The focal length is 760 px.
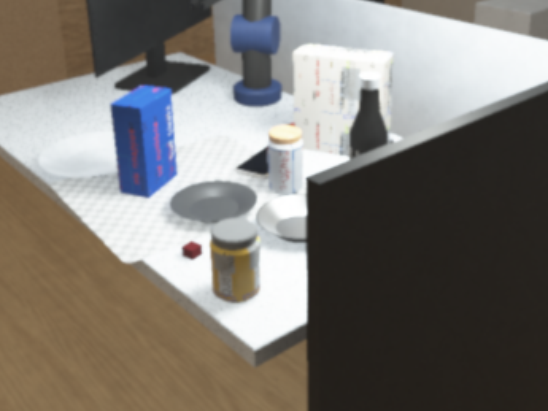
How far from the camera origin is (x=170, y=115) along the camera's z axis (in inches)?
51.98

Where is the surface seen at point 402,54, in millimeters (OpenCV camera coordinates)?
(275, -321, 1602)

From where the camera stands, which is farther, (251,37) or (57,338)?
(57,338)

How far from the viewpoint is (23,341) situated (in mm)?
2210

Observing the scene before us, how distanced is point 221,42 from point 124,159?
918mm

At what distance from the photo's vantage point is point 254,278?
102.7cm

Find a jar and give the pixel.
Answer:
(285, 159)

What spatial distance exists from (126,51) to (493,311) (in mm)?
1021

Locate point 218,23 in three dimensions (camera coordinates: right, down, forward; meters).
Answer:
(-0.157, -0.513, 2.097)

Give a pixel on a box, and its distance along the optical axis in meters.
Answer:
(143, 140), 1.254 meters

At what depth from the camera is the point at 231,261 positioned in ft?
3.278

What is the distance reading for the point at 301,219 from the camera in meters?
1.223

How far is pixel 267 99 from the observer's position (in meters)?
1.672

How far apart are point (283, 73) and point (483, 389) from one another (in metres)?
1.066

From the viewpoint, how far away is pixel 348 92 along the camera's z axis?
4.507 feet

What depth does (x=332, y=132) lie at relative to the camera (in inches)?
56.09

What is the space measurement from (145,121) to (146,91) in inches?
3.01
